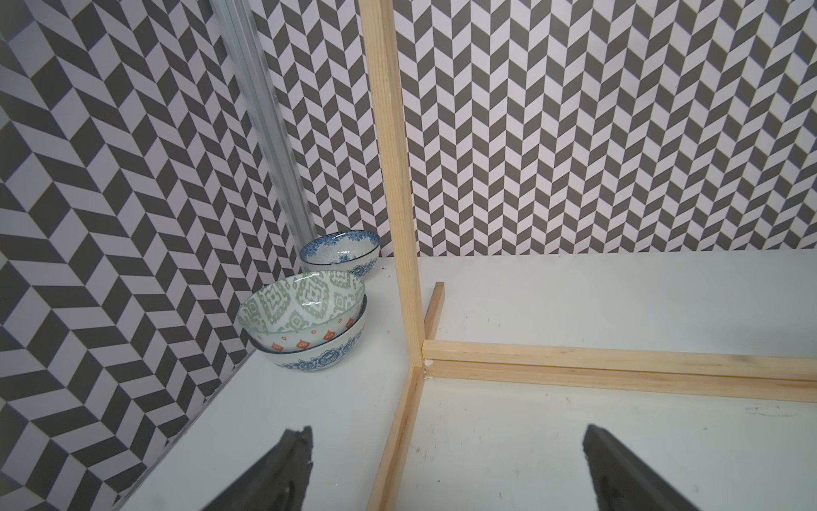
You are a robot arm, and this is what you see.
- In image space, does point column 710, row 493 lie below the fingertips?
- yes
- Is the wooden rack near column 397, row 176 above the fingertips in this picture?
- yes
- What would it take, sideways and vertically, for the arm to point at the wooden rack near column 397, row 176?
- left by 2.4 centimeters, up by 5.4 centimeters
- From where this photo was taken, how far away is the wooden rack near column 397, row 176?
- 20.4 centimeters
